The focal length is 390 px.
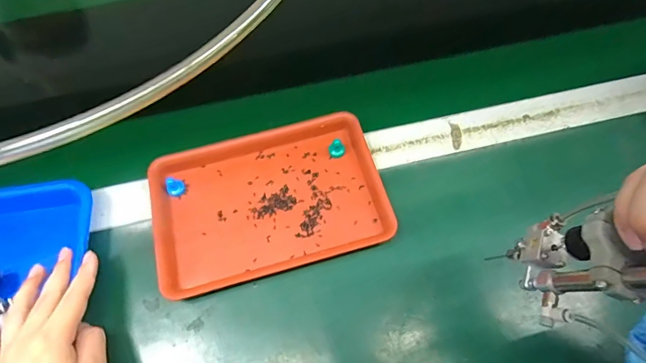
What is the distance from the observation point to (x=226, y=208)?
0.423 m

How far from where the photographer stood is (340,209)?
41.9 cm

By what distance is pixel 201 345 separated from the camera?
0.368 metres

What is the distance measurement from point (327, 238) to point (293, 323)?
0.089 metres

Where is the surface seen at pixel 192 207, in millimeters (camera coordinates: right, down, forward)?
(-141, 28, 424)

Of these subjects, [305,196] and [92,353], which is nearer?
[92,353]

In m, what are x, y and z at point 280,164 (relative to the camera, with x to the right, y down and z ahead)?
(-0.048, -0.020, 0.445)

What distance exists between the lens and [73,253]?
386 mm

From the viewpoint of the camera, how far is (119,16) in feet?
4.249

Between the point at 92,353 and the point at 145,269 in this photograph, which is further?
the point at 145,269

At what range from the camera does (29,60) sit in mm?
1198

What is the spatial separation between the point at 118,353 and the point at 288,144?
0.885ft

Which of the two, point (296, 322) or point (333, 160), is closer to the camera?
point (296, 322)

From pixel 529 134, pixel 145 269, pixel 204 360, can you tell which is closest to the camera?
pixel 204 360

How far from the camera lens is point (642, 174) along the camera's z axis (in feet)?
0.641

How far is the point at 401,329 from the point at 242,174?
0.231m

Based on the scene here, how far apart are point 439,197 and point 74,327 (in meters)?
0.361

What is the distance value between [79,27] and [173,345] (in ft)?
4.127

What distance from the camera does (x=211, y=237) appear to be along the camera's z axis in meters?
0.410

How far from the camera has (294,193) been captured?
1.407ft

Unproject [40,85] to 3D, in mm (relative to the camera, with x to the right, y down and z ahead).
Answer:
(-884, -299, 1229)

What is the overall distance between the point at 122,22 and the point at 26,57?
302 millimetres

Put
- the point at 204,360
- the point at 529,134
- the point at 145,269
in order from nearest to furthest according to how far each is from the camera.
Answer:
the point at 204,360 → the point at 145,269 → the point at 529,134
